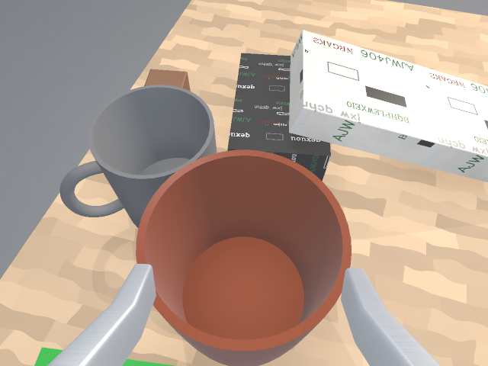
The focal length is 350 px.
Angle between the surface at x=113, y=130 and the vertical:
0°
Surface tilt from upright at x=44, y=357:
90°
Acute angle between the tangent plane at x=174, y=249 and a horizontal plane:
88°
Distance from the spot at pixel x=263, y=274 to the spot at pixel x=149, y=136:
16.2 centimetres
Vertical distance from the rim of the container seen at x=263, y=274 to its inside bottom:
11.6 centimetres
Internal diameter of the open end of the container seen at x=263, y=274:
10.6 centimetres
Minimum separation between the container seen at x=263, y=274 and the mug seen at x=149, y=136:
1.3 centimetres
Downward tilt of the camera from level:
57°
